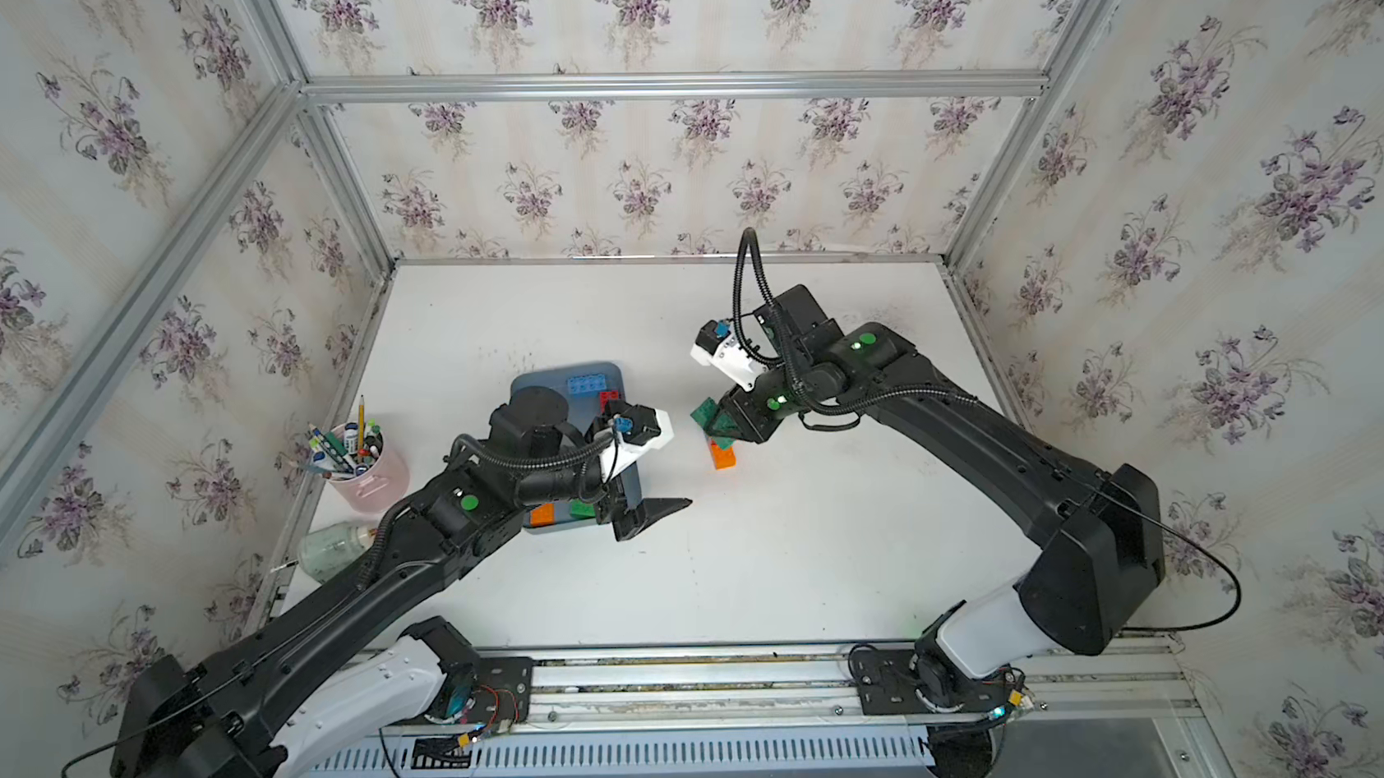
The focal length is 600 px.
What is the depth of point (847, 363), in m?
0.564
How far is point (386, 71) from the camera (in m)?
0.968
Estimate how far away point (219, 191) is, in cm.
76.3
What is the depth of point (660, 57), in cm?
97.2
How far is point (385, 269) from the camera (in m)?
1.258
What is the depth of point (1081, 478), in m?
0.453
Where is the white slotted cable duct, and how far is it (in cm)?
(422, 755), 72.8 cm
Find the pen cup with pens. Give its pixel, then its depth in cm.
(362, 467), 82.1 cm
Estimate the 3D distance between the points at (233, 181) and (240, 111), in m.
0.144
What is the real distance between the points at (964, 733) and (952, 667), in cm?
15.6
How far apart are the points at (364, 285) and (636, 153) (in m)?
0.619
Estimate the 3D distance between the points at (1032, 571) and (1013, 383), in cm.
73.9
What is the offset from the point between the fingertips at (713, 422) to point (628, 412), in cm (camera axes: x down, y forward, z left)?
-3.3, -11.9, 10.8
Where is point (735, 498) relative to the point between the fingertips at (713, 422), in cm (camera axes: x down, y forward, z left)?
14.0, 13.2, -4.6
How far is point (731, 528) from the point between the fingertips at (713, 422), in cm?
20.1
